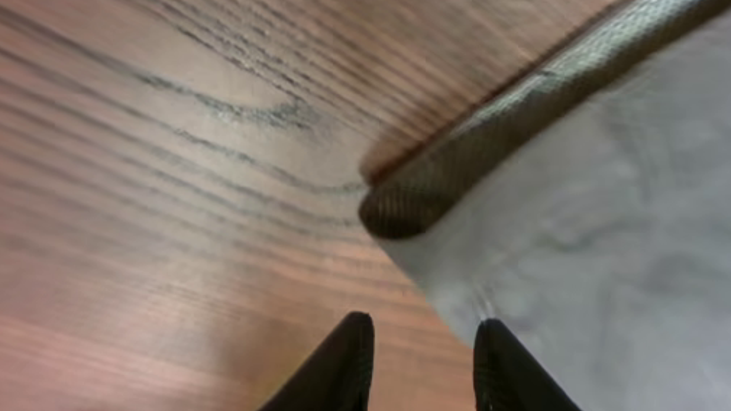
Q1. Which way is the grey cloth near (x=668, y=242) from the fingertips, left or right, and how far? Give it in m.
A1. 0.086 m to the right

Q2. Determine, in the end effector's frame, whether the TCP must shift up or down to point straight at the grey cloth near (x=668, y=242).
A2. down

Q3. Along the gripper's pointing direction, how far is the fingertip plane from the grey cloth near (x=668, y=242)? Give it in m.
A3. 0.068 m

